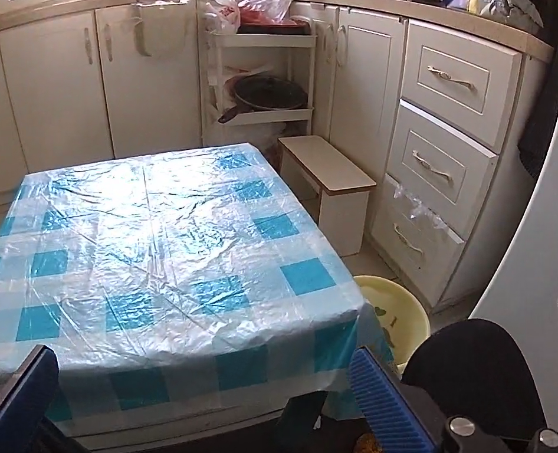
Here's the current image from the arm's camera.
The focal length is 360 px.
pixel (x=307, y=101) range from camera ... 130.8 cm
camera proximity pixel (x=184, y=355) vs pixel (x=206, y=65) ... Pixel (x=184, y=355)
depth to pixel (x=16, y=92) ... 100.7 cm
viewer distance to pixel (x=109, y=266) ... 43.5 cm
